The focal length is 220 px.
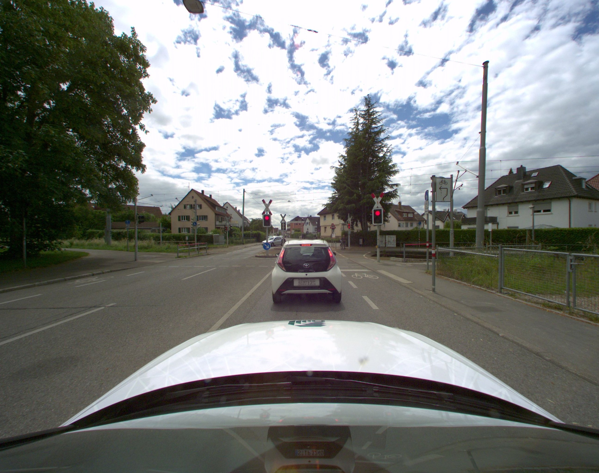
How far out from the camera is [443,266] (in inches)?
315

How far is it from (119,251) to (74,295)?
1860cm

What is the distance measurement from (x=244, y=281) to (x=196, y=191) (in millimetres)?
55553

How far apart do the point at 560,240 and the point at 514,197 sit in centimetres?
1333

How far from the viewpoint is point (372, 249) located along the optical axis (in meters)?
24.9

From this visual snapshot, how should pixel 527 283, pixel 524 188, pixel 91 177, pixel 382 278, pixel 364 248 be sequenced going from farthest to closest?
1. pixel 524 188
2. pixel 364 248
3. pixel 91 177
4. pixel 382 278
5. pixel 527 283

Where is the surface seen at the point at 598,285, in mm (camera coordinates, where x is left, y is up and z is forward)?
(-7810, -1304, 5934)

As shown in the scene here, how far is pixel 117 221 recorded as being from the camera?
62582 millimetres

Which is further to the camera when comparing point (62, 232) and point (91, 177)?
point (62, 232)

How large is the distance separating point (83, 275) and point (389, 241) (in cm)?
2241

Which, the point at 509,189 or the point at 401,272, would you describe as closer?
the point at 401,272

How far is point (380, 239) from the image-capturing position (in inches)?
1043

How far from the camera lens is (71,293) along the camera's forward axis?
21.0ft

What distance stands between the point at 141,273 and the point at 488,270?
526 inches

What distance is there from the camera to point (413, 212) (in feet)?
197

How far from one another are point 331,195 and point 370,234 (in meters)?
6.84

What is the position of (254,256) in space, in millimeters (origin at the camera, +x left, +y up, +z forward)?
(3955, -1652, 17979)

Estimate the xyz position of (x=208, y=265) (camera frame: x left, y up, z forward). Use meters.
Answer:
(5.31, -1.65, 12.53)

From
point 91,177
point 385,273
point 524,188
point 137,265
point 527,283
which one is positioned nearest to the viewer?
point 527,283

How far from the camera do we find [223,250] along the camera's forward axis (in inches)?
1021

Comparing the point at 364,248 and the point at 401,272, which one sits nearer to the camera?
the point at 401,272

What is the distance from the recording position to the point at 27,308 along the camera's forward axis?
5083mm

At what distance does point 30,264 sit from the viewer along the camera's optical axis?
10.9 meters
